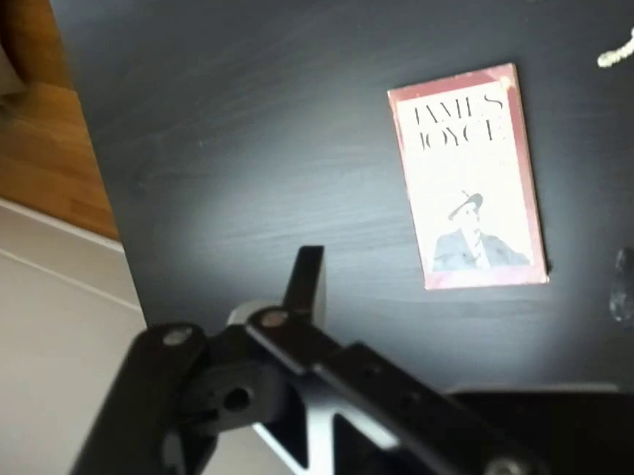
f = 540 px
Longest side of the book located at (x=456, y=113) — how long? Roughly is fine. Somewhere around 7 inches.
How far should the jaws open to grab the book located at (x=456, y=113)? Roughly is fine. Something like 4 inches.
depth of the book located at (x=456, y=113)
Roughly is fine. About 18 inches from the camera.
